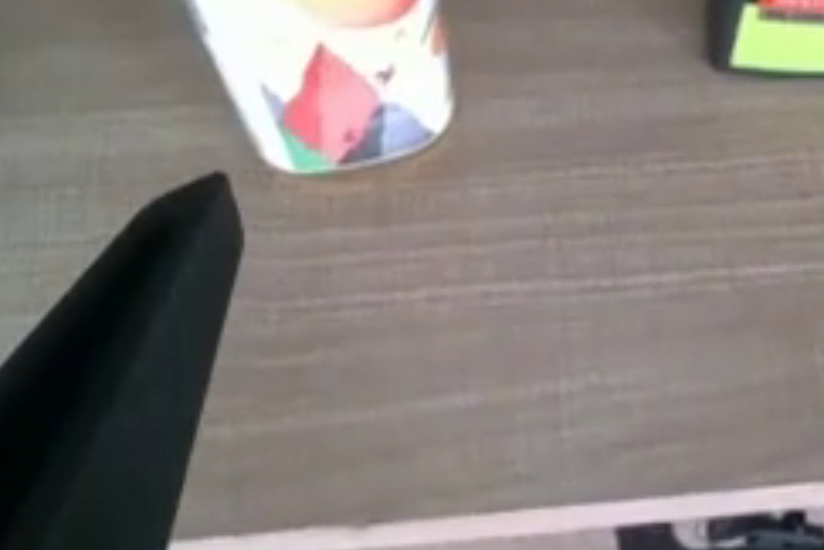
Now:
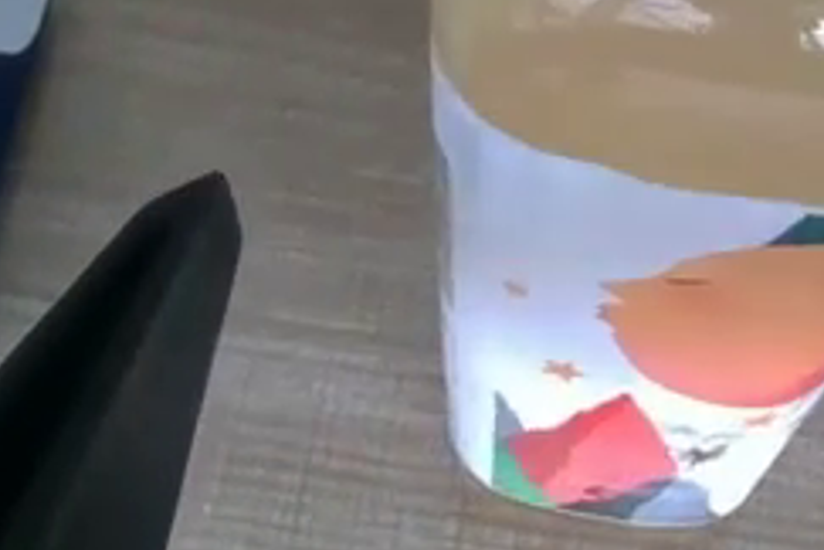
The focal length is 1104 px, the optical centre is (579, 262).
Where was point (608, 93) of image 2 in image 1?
out of view
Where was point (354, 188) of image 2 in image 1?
[154, 13]
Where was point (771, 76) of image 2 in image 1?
out of view
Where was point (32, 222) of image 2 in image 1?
out of view
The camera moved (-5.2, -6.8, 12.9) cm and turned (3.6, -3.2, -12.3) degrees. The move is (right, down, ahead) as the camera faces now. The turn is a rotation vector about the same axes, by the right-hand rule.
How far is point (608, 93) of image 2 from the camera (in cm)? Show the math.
In image 1: out of view, so can't triangulate
Depth by eye ≈ 11.0 cm
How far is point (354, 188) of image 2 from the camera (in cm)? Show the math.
In image 1: (154, 13)
Lens distortion: small
With the camera's turn undone = (154, 13) rotated by (-3.6, 3.2, 12.3) degrees = (281, 13)
Shift in y = 13 - 188 = -175 px
Pixels from centre = 13 - 262 = -249 px
Depth = (focal length · move down - pixels from centre · move ahead) / shift = (1104 · (-6.8) - (-249) · 12.9) / (-175) = (-7507.2 - (-3212.1)) / (-175) = -4295.1 / (-175) = 24.5 cm
